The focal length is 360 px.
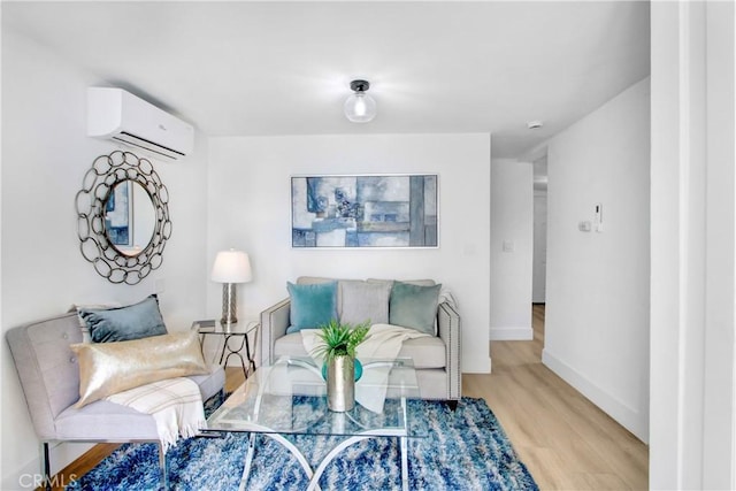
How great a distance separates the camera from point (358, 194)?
11.5 feet

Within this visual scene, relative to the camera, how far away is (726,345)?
1105mm

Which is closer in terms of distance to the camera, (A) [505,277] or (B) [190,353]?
(B) [190,353]

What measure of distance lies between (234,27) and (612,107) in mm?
2564

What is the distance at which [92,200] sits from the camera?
7.14 ft

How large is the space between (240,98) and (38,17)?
1.11m

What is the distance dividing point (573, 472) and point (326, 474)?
4.41ft

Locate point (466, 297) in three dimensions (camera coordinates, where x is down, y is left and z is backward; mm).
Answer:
(504, -957, -3479)

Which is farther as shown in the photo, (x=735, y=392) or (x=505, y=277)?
(x=505, y=277)

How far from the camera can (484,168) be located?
3434mm

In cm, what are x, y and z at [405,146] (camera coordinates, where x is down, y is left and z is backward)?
(-96, -36, -348)

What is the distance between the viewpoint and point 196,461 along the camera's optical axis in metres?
2.02

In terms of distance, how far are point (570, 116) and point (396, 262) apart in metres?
1.94

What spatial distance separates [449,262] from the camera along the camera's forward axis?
11.5ft

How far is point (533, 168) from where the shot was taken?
15.2 ft

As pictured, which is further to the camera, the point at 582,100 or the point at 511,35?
the point at 582,100

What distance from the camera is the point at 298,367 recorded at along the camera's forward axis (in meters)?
2.29

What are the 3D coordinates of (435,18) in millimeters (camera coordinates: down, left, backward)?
(-1028, -305, -1622)

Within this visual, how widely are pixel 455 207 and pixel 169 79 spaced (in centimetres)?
252

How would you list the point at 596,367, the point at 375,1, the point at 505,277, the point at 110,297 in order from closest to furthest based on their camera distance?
the point at 375,1
the point at 110,297
the point at 596,367
the point at 505,277

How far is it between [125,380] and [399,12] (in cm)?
219

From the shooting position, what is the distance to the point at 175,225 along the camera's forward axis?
3.08m

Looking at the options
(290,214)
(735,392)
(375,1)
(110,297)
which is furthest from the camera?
(290,214)
